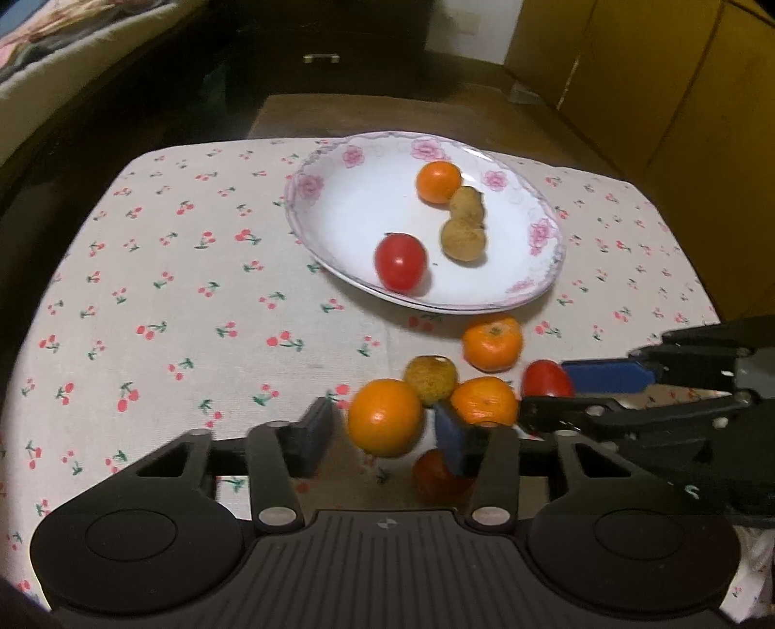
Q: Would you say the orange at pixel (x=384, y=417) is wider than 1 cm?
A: yep
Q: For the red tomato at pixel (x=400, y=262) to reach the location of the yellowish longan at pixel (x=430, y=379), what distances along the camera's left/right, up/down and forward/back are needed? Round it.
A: 1 cm to the right, 6 cm down and 2 cm back
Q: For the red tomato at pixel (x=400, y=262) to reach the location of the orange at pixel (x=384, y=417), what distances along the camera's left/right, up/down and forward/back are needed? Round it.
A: 1 cm to the left, 7 cm down and 4 cm back
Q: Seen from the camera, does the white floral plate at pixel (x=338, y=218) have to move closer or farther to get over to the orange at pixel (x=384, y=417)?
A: closer
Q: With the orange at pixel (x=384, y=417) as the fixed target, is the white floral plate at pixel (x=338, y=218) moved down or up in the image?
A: down
